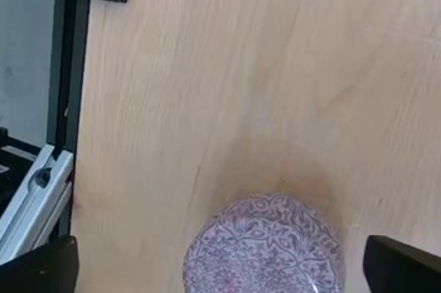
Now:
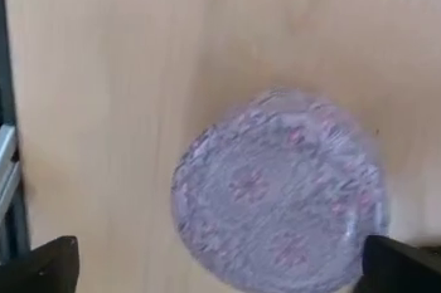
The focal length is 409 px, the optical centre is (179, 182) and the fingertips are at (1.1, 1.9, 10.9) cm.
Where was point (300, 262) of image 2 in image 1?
out of view
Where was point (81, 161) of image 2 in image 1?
[126, 190]
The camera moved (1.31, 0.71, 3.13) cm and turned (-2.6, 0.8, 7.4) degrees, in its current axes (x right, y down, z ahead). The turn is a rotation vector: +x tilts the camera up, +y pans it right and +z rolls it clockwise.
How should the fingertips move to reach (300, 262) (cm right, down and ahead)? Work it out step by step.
In image 1: out of view, so can't triangulate
Depth by eye: about 11.7 cm
Right of the camera = (x - centre x) * depth / focal length = (300 - 179) * 11.7 / 409 = 3.5 cm
Down from the camera = (y - centre y) * depth / focal length = (262 - 182) * 11.7 / 409 = 2.3 cm
Offset = (right, down, depth) - fingertips = (3.5, 2.3, 11.7) - (1.1, 1.9, 10.9) = (2.4, 0.4, 0.8) cm
Between the fingers? maybe
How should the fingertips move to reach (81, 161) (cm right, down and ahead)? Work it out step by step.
In image 1: (126, 190)
Lens distortion: small
Without the rotation = (126, 190) rotated by (2.6, -0.8, -7.4) degrees = (120, 179)
Shift in x = 120 - 81 = 39 px
Pixels from centre = 120 - 179 = -59 px
Depth = (focal length * move right - pixels from centre * move ahead) / shift = (409 * 1.31 - (-59) * 3.13) / 39 = (535.79 - (-184.67)) / 39 = 720.46 / 39 = 18.5 cm
Right of the camera = (x - centre x) * depth / focal length = (81 - 179) * 18.5 / 409 = -4.4 cm
Down from the camera = (y - centre y) * depth / focal length = (161 - 182) * 18.5 / 409 = -0.9 cm
Offset = (right, down, depth) - fingertips = (-4.4, -0.9, 18.5) - (1.1, 1.9, 10.9) = (-5.5, -2.8, 7.6) cm
Between the fingers? no
